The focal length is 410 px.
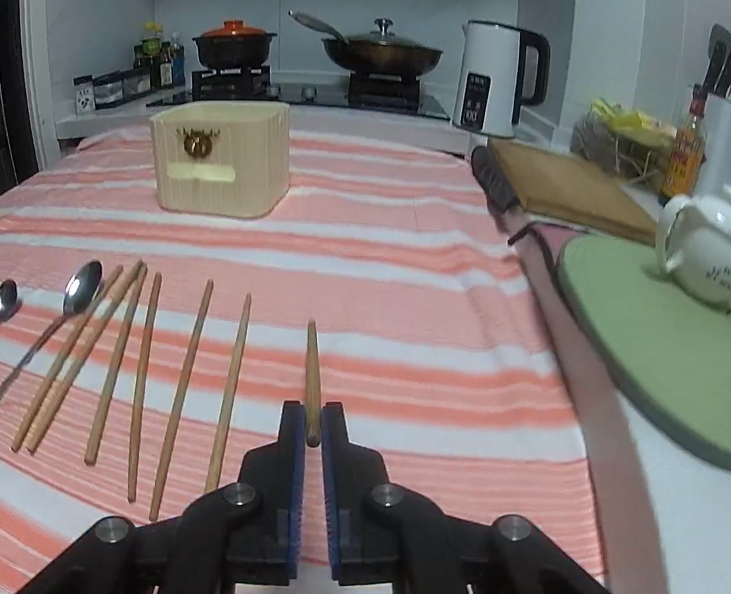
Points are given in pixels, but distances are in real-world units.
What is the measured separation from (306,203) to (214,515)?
498 millimetres

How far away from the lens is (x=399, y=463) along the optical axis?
23.8 cm

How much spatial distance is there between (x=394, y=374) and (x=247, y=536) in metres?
0.239

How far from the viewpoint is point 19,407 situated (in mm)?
214

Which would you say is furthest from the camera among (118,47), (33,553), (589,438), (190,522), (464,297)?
(118,47)

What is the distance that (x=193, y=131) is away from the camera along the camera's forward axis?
42.4cm

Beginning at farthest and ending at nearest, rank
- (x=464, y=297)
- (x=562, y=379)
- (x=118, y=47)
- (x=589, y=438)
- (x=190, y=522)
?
(x=118, y=47)
(x=464, y=297)
(x=562, y=379)
(x=589, y=438)
(x=190, y=522)

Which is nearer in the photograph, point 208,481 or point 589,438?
point 208,481

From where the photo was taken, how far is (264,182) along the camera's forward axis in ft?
1.569

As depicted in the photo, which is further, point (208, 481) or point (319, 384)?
point (319, 384)

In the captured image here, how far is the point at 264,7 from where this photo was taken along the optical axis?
110.8 centimetres

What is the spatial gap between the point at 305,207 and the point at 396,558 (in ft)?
1.614

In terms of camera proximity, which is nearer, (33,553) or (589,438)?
(33,553)

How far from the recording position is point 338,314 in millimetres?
352

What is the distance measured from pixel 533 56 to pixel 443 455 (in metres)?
0.792

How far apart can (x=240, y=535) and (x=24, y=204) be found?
0.698 metres

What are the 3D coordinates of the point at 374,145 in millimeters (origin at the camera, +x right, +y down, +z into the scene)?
(23, -301, 786)

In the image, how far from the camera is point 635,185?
0.668 metres

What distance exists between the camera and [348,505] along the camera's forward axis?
0.238 feet

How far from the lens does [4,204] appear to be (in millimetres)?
493

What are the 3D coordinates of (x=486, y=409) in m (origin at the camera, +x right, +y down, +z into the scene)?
(0.087, 0.079, 0.276)

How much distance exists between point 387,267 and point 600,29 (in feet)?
2.709

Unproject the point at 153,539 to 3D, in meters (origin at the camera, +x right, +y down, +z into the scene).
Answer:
(-0.038, 0.045, 0.059)
